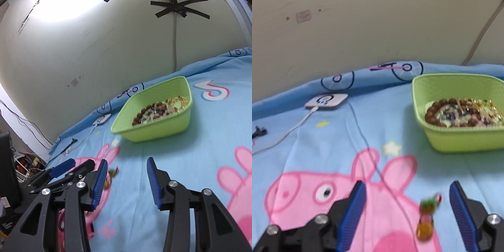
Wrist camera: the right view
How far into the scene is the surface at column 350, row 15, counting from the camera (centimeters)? 31.9 centimeters.
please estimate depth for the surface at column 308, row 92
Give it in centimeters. 39.1 centimeters.
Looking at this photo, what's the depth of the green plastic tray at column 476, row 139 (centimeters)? 17.7 centimeters.
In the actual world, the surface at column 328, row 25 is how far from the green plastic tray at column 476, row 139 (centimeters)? 35.3 centimeters.
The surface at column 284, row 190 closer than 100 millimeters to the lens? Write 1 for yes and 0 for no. 0
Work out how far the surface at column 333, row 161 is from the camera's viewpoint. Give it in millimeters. 237 millimeters.
